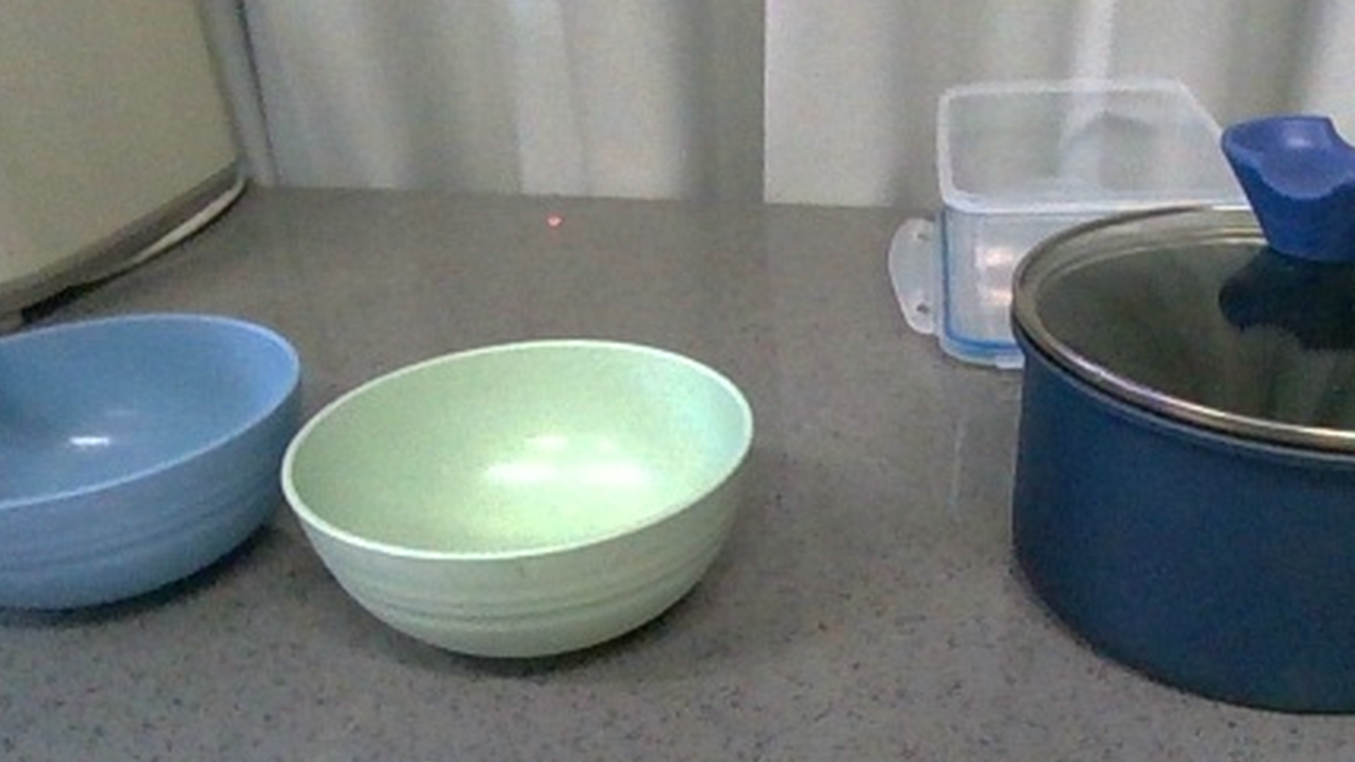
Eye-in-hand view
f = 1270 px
Operator: Measured horizontally, which side edge of the photo is a shorter distance from the cream toaster: right or left?
Robot: Left
Operator: If you kept only the pixel columns with index below width / 2, would the cream toaster still be visible?
Robot: Yes
Operator: Which way should the blue bowl at pixel (x=68, y=458) slide to get closer to the centre of the photo, left or right?
Robot: Right
Operator: Where would you grab the blue bowl at pixel (x=68, y=458), its left or right side, to pull it in toward the middle of the image?
Robot: Right
